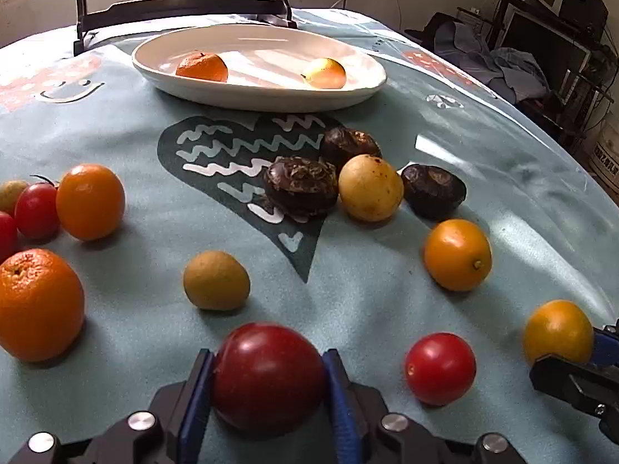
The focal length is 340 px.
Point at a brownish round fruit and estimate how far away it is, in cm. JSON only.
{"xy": [217, 281], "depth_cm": 13.5}
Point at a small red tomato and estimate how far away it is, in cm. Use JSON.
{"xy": [440, 369], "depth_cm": 11.4}
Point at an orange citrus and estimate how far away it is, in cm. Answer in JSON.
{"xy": [458, 255], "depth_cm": 14.5}
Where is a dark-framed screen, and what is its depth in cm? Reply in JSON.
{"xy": [184, 10], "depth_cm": 43.9}
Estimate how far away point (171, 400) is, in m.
0.089
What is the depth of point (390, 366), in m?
0.134
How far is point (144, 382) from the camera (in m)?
0.122
